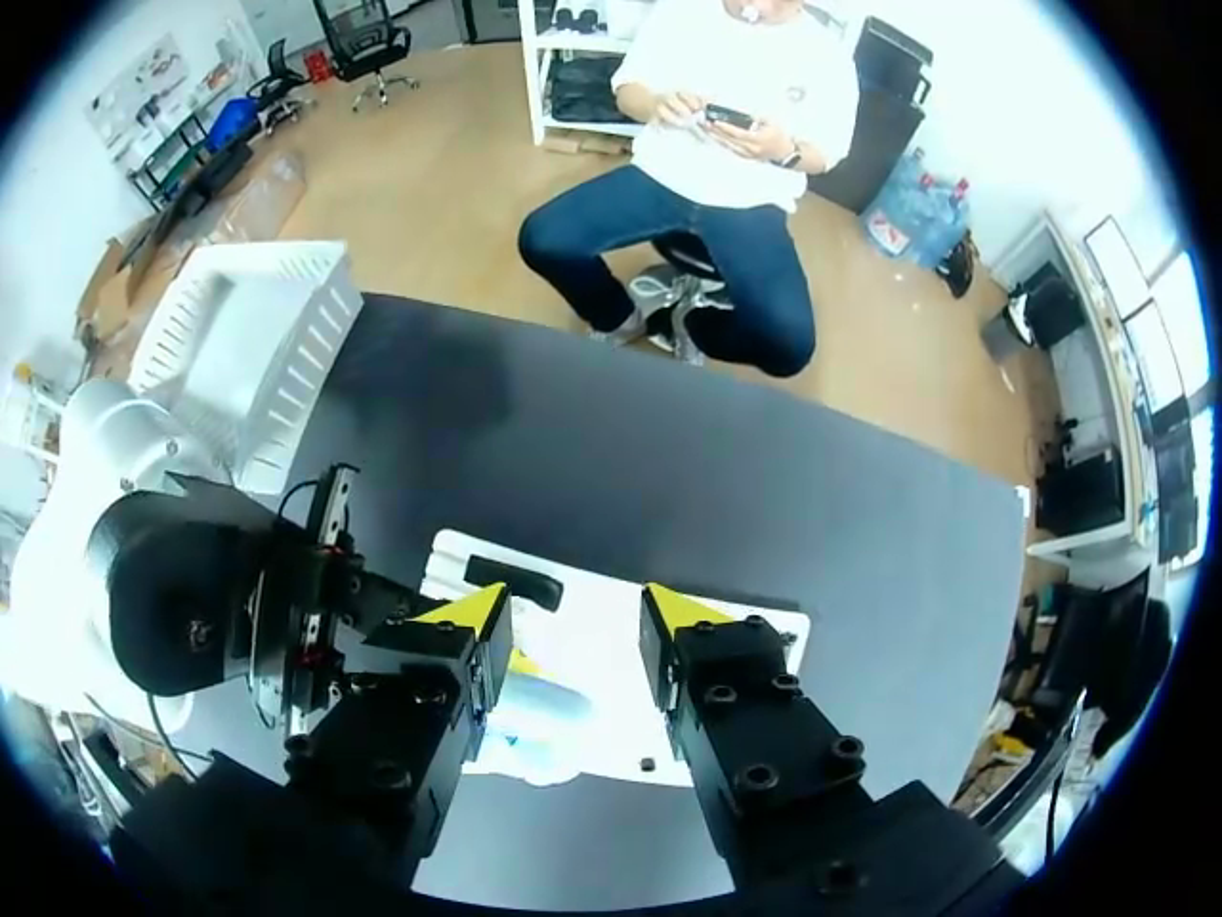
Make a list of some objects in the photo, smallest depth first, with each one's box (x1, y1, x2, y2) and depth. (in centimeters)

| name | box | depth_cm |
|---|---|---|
| white board | [420, 529, 810, 787] | 26.1 |
| cardboard box | [542, 128, 632, 157] | 145.9 |

